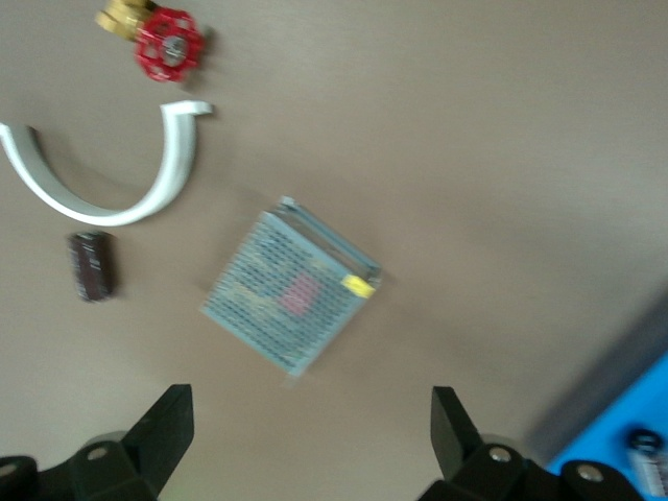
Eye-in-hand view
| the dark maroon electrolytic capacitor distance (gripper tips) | 30.2 cm |
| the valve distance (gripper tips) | 25.8 cm |
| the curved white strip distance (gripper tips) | 28.2 cm |
